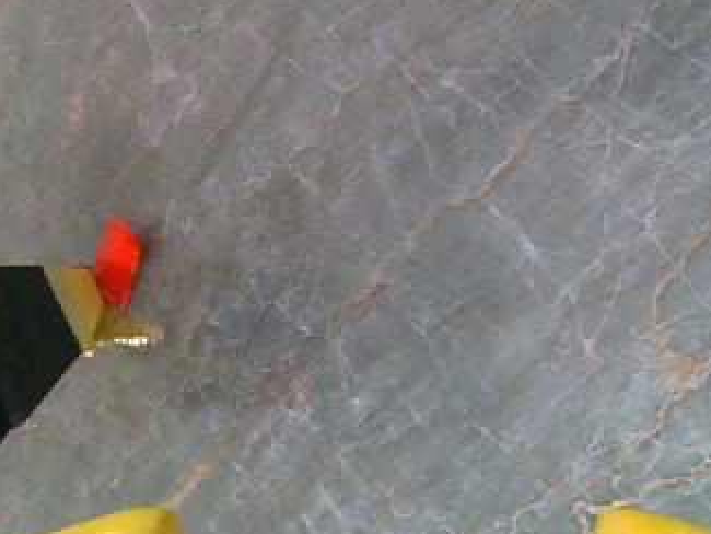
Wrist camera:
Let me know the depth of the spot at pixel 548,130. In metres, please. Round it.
0.22

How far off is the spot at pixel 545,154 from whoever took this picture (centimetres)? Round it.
22

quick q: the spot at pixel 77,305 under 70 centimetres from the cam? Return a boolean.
True

